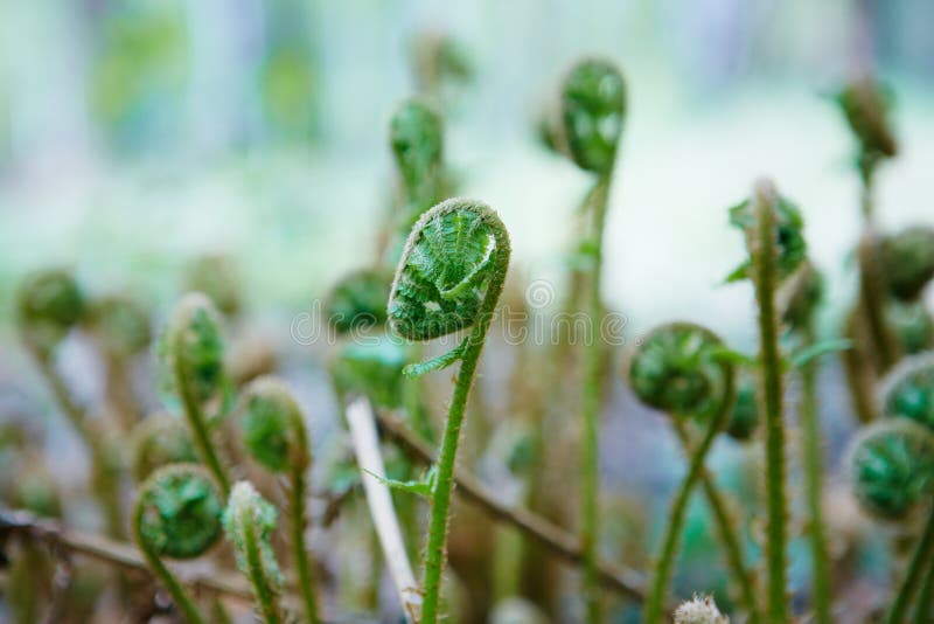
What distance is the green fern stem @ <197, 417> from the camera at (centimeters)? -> ~32.2 centimeters
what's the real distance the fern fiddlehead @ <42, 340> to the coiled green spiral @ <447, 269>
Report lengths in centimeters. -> ~20.1 centimeters
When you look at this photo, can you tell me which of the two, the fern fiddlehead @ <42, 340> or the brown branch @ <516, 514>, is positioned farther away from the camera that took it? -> the fern fiddlehead
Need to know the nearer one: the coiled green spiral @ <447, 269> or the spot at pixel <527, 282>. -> the coiled green spiral @ <447, 269>
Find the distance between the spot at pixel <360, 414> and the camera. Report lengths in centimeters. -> ~34.2 centimeters
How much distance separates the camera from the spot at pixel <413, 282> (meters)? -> ~0.268 meters
